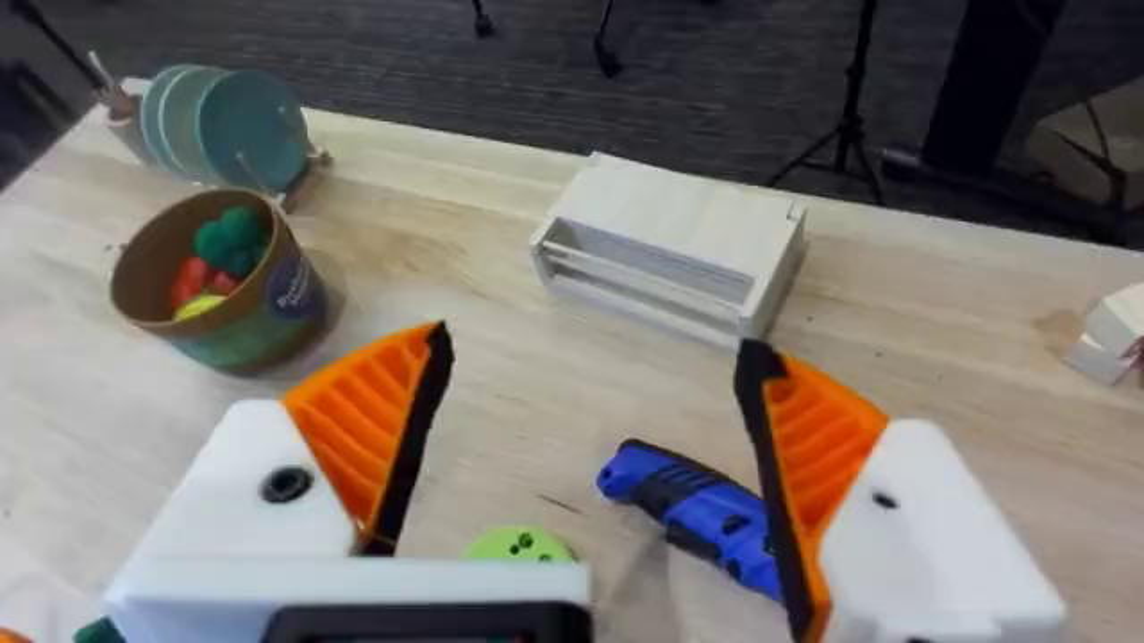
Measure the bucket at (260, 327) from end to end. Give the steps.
Real span ~ 15.6 cm
Opposite edges: (167, 210), (263, 367)
Apparent span = sqrt((263 - 167)**2 + (367 - 210)**2) = 184 px
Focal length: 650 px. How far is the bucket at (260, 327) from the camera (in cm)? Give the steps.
Depth = focal length * real span / apparent span = 650 * 15.6 / 184 = 55.1 cm
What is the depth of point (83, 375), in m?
0.595
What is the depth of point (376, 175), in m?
0.674
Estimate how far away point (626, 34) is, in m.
2.223
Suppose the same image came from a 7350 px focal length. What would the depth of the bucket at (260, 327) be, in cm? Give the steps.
Depth = focal length * real span / apparent span = 7350 * 15.6 / 184 = 623.2 cm
